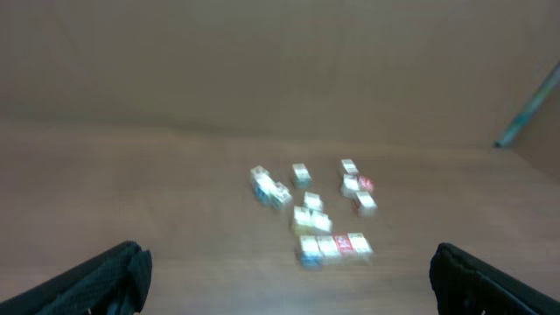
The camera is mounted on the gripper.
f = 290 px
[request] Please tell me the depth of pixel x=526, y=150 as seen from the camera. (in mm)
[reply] I'd estimate 952mm.
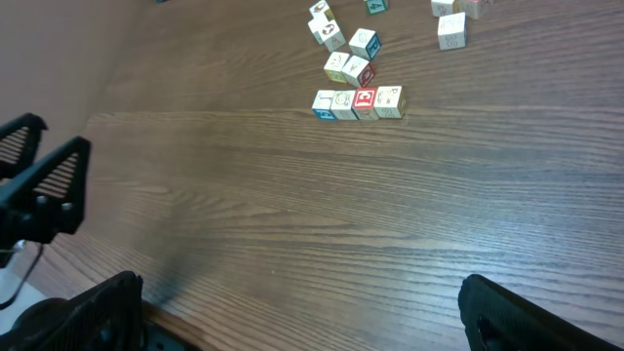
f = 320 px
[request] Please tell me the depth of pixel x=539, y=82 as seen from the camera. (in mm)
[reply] I'd estimate 343mm.
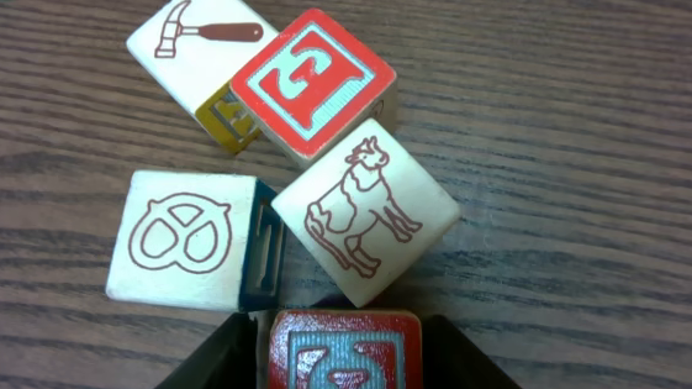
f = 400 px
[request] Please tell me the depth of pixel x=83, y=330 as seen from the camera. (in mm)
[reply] I'd estimate 115mm.
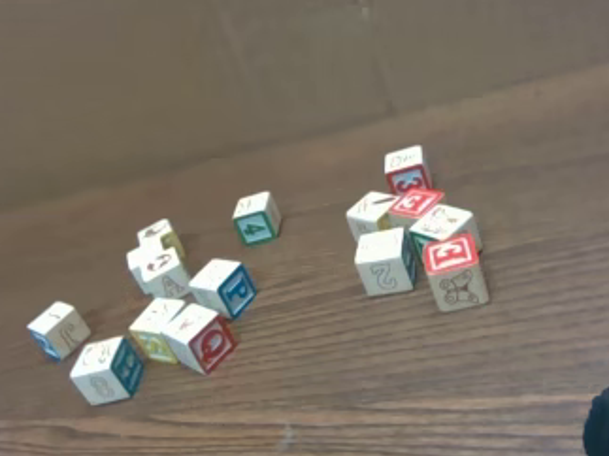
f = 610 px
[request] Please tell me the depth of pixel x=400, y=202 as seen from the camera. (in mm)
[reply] I'd estimate 421mm.
